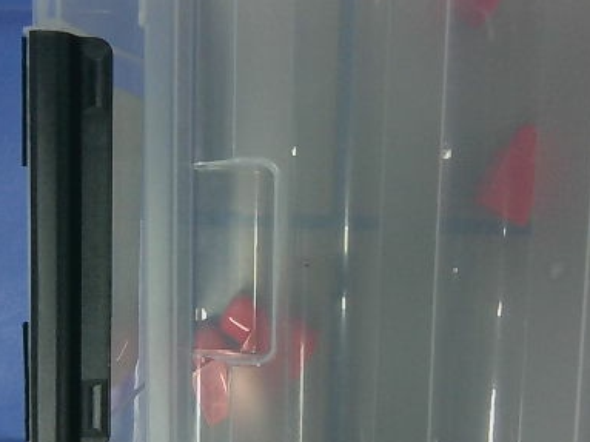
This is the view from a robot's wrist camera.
which is deeper pixel (11,168) or pixel (42,30)
pixel (11,168)
Estimate the real-world distance between pixel (42,30) and pixel (59,140). No need to be exact. Don't use digits.
four centimetres
Can you estimate how far pixel (45,205) is from pixel (102,330)? No need to be exact. Don't use digits.
six centimetres
Where along the depth axis is pixel (96,53), counting from the camera? No need to be exact. Don't use digits.
twenty-nine centimetres
